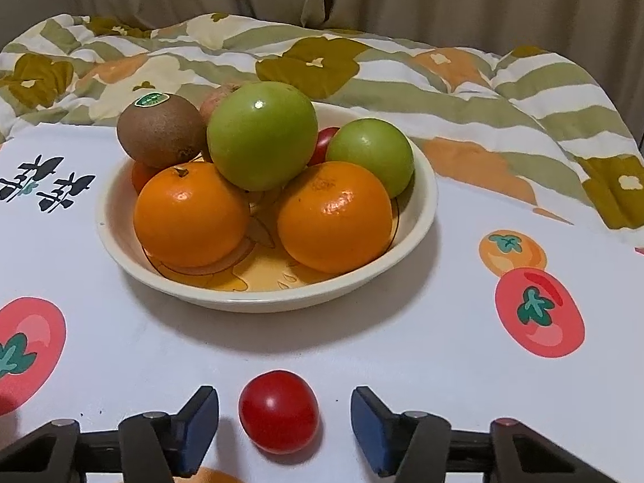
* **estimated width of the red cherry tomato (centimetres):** 3.1
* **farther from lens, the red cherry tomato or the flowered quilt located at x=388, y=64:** flowered quilt
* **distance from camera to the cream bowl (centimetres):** 18.2
